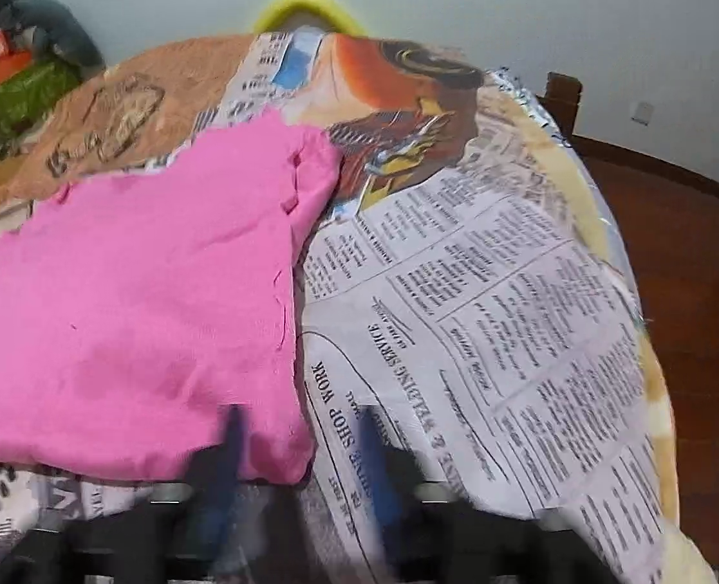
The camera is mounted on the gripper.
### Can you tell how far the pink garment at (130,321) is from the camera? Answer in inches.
The depth is 6.4 in.

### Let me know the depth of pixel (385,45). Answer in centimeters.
Maybe 51.7 cm.

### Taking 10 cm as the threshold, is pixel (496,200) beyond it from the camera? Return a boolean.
true

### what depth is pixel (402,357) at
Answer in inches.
Pixel (402,357) sits about 6.2 in away.

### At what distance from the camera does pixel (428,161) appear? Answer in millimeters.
Close to 255 mm.

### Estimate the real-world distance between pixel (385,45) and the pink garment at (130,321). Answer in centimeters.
Just about 54.4 cm.

